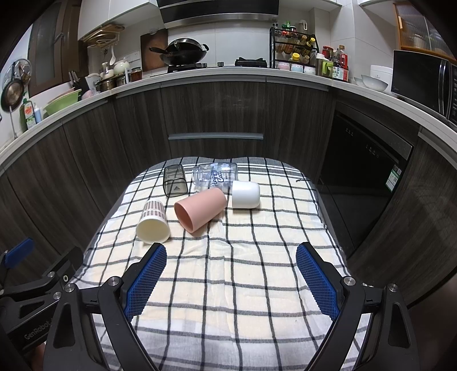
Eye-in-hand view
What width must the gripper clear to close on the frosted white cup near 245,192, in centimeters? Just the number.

6.5

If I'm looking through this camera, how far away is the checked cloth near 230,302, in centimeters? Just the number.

26.3

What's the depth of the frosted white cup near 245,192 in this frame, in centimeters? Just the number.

40.4

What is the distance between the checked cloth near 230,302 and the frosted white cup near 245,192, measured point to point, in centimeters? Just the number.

23.9

